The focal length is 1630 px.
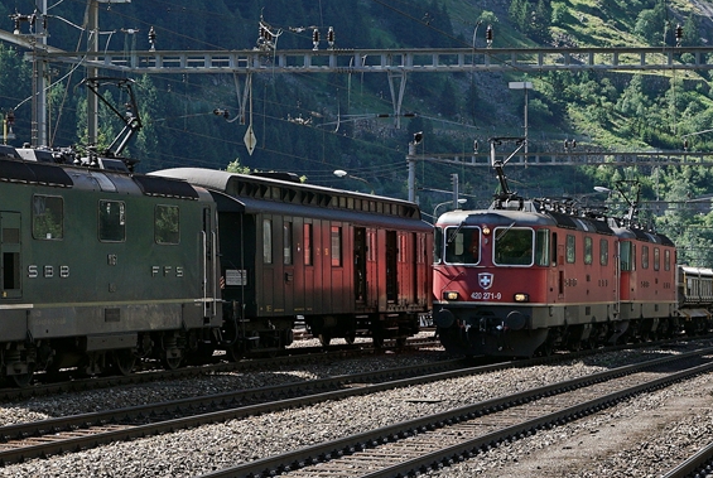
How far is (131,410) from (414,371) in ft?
37.4

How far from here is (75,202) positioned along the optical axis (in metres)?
22.7

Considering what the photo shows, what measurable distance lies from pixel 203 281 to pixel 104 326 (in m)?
3.81

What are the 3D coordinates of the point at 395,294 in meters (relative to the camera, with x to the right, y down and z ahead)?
(0.90, 1.29, 38.34)

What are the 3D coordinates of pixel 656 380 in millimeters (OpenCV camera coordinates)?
(5053, 2370, 28225)

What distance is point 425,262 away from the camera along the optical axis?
41.1 metres

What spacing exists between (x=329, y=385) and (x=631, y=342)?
79.1 feet

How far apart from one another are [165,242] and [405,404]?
544 cm

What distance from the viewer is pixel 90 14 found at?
3756 cm

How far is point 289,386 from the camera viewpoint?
2430 centimetres

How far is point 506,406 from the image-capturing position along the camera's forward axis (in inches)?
895

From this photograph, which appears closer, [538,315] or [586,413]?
[586,413]

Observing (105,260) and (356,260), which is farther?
(356,260)

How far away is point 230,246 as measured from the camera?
2929cm

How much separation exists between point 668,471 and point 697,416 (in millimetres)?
6581

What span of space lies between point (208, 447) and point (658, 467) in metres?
4.46

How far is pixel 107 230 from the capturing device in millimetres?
23693

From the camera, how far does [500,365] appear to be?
32.2 m

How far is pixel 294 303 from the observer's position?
104 ft

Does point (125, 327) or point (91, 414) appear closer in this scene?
point (91, 414)

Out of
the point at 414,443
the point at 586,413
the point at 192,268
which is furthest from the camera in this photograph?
the point at 192,268

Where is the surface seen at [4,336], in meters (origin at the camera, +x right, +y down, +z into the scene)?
(-4.55, 1.26, 20.92)

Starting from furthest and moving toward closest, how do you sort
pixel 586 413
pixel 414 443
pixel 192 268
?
pixel 192 268, pixel 586 413, pixel 414 443
